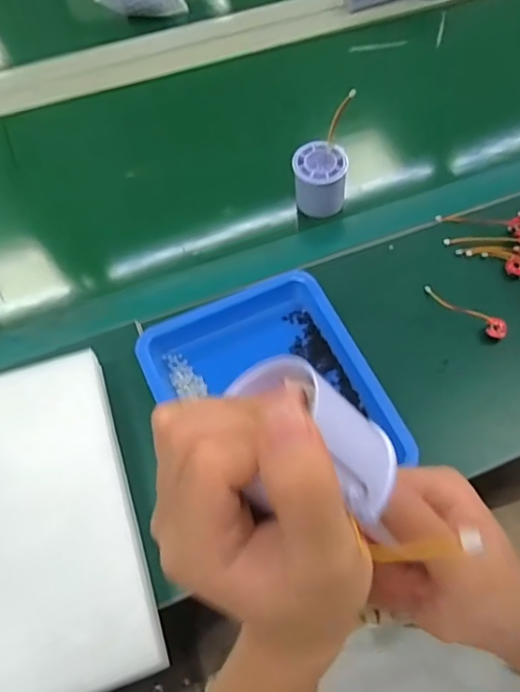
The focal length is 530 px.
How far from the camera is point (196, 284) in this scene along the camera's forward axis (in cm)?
58.3

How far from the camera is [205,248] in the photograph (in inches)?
22.70

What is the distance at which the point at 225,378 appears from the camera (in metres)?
0.481

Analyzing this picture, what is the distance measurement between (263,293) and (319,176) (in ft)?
0.451

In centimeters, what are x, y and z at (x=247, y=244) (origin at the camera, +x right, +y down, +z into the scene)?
(-1.1, -10.7, 58.5)

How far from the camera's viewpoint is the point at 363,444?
0.632ft

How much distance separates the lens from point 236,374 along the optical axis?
19.06 inches

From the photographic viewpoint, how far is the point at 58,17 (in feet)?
3.319

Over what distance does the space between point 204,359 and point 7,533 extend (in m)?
0.220

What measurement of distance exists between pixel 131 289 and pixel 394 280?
0.266m

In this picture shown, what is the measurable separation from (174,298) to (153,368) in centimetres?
12.9

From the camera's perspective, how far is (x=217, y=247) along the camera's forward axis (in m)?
0.579

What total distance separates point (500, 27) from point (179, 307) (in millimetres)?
1712

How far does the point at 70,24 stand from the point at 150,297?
27.80 inches

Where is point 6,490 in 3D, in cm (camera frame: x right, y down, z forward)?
(-21.3, 12.5, 46.8)

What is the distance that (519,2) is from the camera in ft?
5.318

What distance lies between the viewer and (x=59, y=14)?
1.009m

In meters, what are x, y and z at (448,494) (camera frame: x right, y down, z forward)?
(0.087, 0.069, 0.231)

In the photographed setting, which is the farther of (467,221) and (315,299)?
(467,221)
